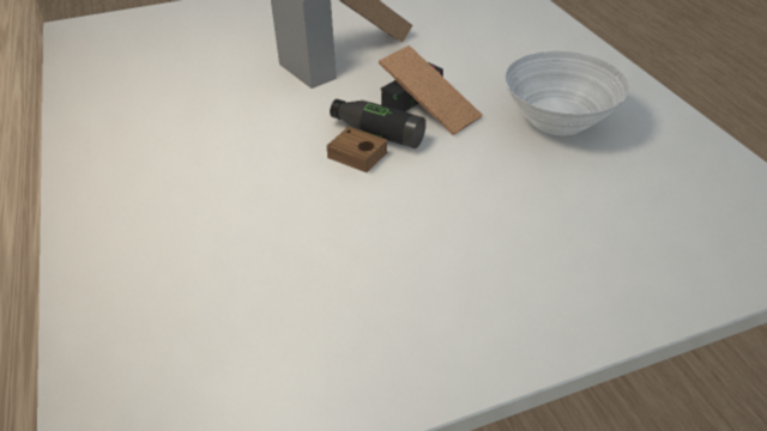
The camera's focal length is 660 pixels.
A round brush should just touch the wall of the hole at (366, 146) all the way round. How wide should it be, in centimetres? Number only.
2.4

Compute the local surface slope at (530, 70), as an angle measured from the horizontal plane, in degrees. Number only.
59

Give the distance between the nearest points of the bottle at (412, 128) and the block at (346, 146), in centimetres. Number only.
0.8

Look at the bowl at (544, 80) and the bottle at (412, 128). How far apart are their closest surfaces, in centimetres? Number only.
12.8

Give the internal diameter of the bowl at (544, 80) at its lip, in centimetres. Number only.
17.7

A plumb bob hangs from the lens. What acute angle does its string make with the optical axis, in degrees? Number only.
48

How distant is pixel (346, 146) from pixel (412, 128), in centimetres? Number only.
9.7

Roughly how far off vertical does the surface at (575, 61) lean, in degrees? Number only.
26

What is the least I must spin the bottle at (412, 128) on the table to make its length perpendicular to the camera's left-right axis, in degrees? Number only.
61

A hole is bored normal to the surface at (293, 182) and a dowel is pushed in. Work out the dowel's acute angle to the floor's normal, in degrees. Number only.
0

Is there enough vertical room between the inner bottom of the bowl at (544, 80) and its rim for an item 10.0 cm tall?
No.

